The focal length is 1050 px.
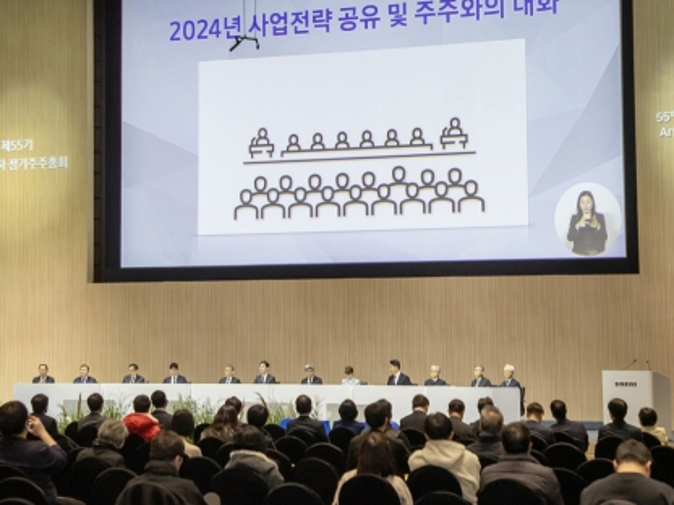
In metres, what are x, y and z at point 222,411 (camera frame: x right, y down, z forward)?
(-0.80, 1.12, 7.34)

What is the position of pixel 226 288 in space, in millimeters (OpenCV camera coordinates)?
(-1653, 543, 15631)

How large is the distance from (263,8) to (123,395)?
242 inches

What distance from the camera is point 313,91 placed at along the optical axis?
15.4m

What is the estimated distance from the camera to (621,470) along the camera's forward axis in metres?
4.22

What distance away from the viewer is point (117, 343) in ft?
52.7

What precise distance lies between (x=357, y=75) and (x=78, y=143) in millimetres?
4584

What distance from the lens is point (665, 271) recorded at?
14.0 metres

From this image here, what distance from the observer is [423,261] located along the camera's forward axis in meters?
14.8

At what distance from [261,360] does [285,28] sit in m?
4.92

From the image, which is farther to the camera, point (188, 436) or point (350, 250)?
point (350, 250)

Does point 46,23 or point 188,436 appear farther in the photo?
point 46,23

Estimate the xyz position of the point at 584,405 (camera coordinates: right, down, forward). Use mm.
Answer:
(3287, 2039, 14072)

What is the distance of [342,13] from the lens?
1533 centimetres

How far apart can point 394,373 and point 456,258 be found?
1998 mm

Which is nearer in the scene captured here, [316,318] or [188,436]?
[188,436]

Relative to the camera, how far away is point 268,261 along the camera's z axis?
50.7 feet

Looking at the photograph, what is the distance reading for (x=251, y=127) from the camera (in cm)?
1559

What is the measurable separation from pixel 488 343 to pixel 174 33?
21.9 feet

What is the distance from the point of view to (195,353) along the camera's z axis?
619 inches

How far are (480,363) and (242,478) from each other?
9857 millimetres
